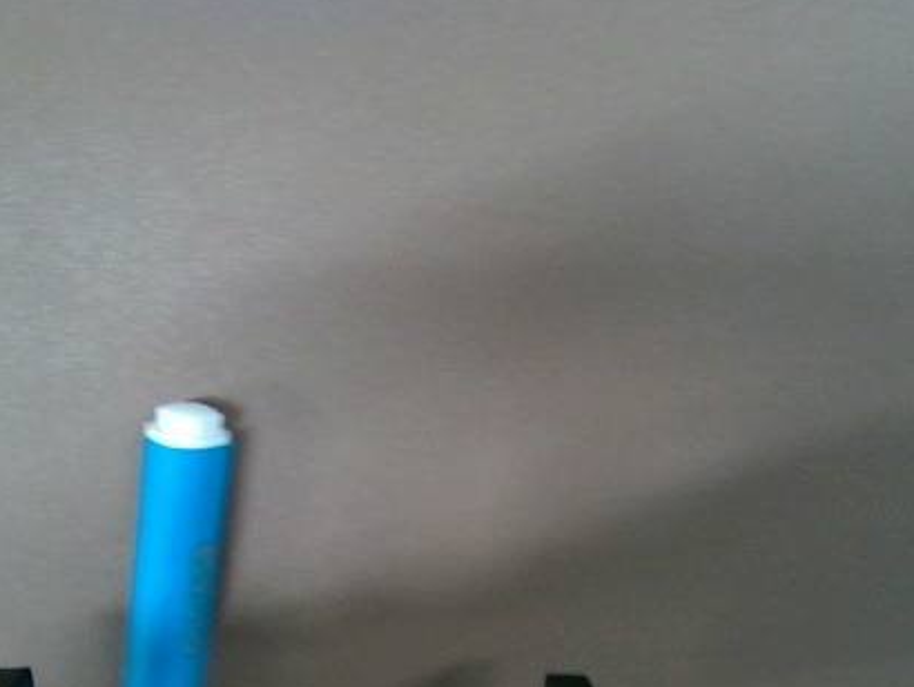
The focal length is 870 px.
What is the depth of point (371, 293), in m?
0.163
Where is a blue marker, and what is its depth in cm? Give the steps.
Position in the image: (174, 656)
Edge pixels: (123, 654), (207, 662)
Size in the image = sqrt((207 - 123)^2 + (662 - 654)^2) = 84 px
Real size ≈ 1.7 cm
Distance = focal length * real size / size in the image = 870 * 1.7 / 84 = 17.6 cm
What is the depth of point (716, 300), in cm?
15.8
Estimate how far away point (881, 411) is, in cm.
15.8
